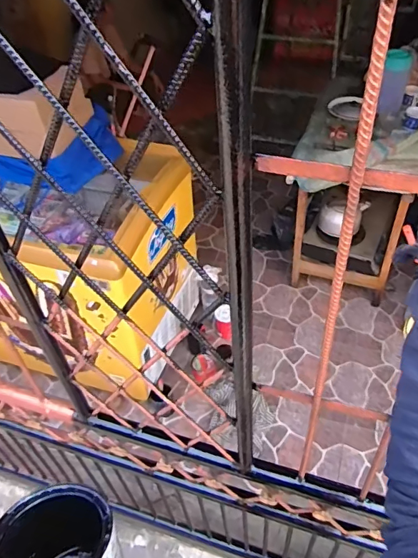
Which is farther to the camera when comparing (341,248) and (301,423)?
(301,423)

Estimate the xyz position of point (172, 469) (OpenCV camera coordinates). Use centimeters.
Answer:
(-8.8, 46.4, 109.5)

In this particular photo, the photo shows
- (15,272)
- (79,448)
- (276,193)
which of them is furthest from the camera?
(276,193)

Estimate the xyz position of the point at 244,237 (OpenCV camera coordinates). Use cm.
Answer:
(4.1, -4.7, 51.9)

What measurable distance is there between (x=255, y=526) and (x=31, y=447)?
30.52 inches

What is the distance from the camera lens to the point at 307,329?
2113mm

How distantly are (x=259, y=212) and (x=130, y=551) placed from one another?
6.315 feet

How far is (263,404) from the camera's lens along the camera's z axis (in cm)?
192.8

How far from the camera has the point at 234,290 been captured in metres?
0.572

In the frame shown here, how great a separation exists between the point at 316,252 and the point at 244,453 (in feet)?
4.412

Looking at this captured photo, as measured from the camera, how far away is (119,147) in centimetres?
168.7

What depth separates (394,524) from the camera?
305 millimetres

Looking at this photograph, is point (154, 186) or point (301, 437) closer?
point (154, 186)

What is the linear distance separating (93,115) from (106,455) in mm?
1094

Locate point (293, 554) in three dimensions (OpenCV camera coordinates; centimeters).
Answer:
(26.4, 85.8, 137.2)

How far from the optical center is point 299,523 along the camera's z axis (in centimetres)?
107.2

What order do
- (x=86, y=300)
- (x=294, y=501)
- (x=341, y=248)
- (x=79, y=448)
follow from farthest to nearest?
(x=86, y=300) > (x=79, y=448) > (x=294, y=501) > (x=341, y=248)

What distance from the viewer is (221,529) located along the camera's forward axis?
4.800 ft

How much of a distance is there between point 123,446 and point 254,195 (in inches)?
78.12

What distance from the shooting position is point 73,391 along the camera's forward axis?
98.8 centimetres

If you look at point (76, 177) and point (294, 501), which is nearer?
point (294, 501)

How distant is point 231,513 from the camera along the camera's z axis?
1.465 m

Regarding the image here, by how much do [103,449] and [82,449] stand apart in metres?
0.081
